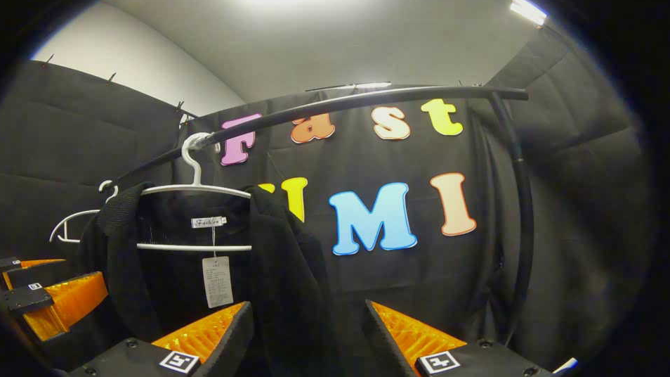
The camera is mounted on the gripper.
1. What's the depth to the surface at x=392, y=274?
Approx. 83.2cm.
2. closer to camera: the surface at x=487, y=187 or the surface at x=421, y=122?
The surface at x=487, y=187.
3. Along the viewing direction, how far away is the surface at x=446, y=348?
Approx. 7.3cm.
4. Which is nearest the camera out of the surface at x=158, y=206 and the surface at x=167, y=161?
The surface at x=158, y=206.
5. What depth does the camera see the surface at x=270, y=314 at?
Approx. 24.8cm.
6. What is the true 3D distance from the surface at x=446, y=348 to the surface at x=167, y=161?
Approx. 45.3cm.
